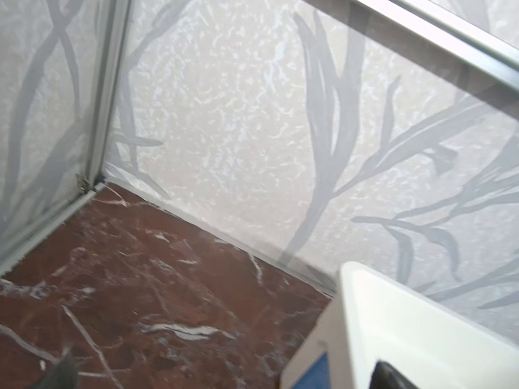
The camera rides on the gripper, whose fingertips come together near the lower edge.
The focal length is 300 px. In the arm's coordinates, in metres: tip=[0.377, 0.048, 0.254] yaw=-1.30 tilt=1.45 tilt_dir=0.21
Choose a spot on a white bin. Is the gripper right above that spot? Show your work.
White bin: pixel (374, 313)
Spot straight below the gripper: below the picture
Error right in the picture ≈ 0.228 m
Error up in the picture ≈ 0.160 m
Picture right, in the arm's axes = (cos(yaw), sin(yaw)) = (cos(-1.30), sin(-1.30)) = (0.267, -0.964)
Picture up, in the arm's axes = (-sin(yaw), cos(yaw)) = (0.964, 0.267)
Move = error right · picture right + error up · picture up = 0.228 · (0.267, -0.964) + 0.160 · (0.964, 0.267) = (0.215, -0.177) m
Goal = tip + move = (0.377, 0.048) + (0.215, -0.177) = (0.592, -0.129) m
Distance to move = √(0.215² + (-0.177)²) = 0.278 m
Lined up (within 0.02 m)? 0.278 ≥ 0.02, so no
